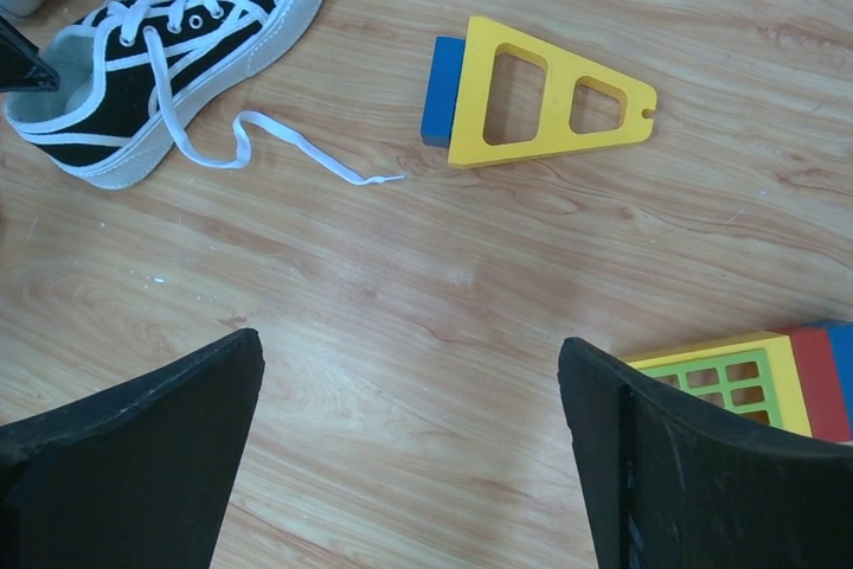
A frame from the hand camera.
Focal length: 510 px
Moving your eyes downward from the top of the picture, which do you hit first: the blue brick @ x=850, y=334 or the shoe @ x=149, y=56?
The shoe
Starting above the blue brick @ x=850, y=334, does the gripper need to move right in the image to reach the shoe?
No
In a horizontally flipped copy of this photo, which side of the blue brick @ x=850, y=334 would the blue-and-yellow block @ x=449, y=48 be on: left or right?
Right
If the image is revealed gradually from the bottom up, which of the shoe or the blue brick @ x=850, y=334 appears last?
The shoe
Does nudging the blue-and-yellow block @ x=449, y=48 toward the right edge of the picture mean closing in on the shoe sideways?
No
